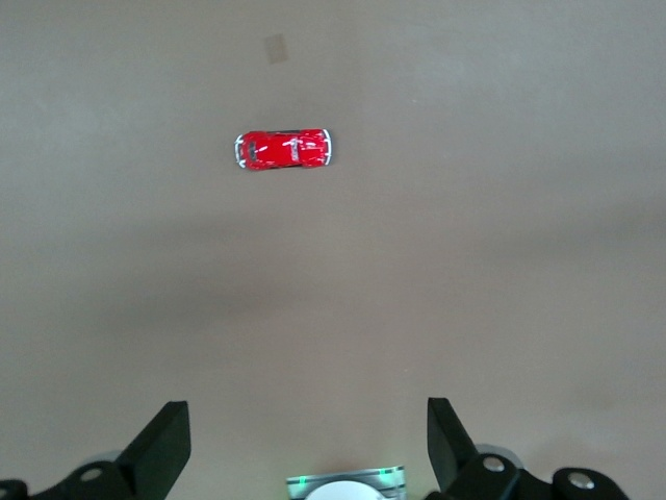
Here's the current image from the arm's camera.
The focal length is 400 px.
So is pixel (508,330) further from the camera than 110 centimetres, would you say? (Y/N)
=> N
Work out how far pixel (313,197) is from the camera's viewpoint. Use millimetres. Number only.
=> 530
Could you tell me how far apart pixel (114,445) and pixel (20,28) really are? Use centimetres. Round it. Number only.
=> 59
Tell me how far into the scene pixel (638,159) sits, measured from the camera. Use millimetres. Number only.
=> 522
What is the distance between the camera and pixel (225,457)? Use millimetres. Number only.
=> 654
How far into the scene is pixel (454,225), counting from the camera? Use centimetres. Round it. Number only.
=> 54
